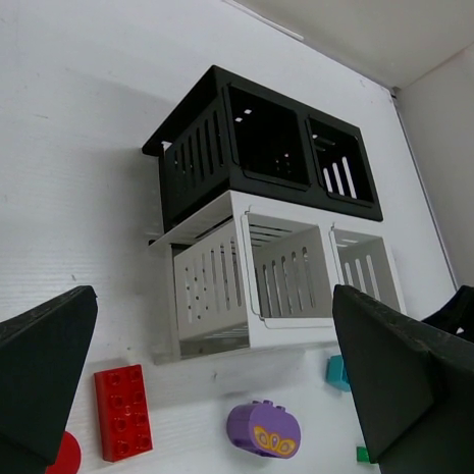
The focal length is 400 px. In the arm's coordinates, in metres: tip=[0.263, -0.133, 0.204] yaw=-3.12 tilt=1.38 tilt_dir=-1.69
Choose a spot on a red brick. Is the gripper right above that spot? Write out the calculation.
Red brick: pixel (120, 411)
Where the gripper would land: (65, 367)
Gap right in the picture ≈ 0.040 m
Gap up in the picture ≈ -0.030 m
Picture right, in the arm's axes = (cos(yaw), sin(yaw)) = (cos(-3.12), sin(-3.12)) = (-1.000, -0.022)
Picture up, in the arm's axes = (-sin(yaw), cos(yaw)) = (0.022, -1.000)
Move = gap right · picture right + gap up · picture up = 0.040 · (-1.000, -0.022) + (-0.030) · (0.022, -1.000) = (-0.041, 0.029) m
Goal = tip + move = (0.263, -0.133) + (-0.041, 0.029) = (0.222, -0.104) m
Distance to move = √((-0.041)² + 0.029²) = 0.050 m
Lined up (within 0.02 m)? 0.050 ≥ 0.02, so no
